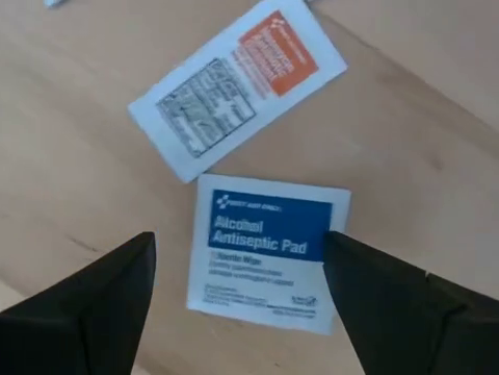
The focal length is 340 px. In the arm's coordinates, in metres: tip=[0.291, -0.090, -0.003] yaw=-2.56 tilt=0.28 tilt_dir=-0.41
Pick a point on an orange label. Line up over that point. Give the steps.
Orange label: pixel (278, 52)
Where the gripper would land: (244, 244)
Gap right in the picture ≈ 0.011 m
Gap up in the picture ≈ 0.062 m
Picture right, in the arm's axes = (cos(yaw), sin(yaw)) = (cos(-2.56), sin(-2.56)) = (-0.836, -0.549)
Picture up, in the arm's axes = (-sin(yaw), cos(yaw)) = (0.549, -0.836)
Move = gap right · picture right + gap up · picture up = 0.011 · (-0.836, -0.549) + 0.062 · (0.549, -0.836) = (0.025, -0.058) m
New position = tip + move = (0.291, -0.090) + (0.025, -0.058) = (0.316, -0.148) m
Length of the move = √(0.025² + (-0.058)²) = 0.063 m
Lined up to begin with (within 0.02 m)? 0.063 ≥ 0.02, so no
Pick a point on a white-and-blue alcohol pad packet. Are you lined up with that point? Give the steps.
White-and-blue alcohol pad packet: pixel (266, 255)
Where the gripper would land: (244, 244)
Gap right in the picture ≈ 0.008 m
Gap up in the picture ≈ -0.004 m
Picture right, in the arm's axes = (cos(yaw), sin(yaw)) = (cos(-2.56), sin(-2.56)) = (-0.836, -0.549)
Picture up, in the arm's axes = (-sin(yaw), cos(yaw)) = (0.549, -0.836)
Move = gap right · picture right + gap up · picture up = 0.008 · (-0.836, -0.549) + (-0.004) · (0.549, -0.836) = (-0.009, -0.001) m
New position = tip + move = (0.291, -0.090) + (-0.009, -0.001) = (0.282, -0.091) m
Length of the move = √((-0.009)² + (-0.001)²) = 0.009 m
Lined up (within 0.02 m)? 0.009 < 0.02, so yes
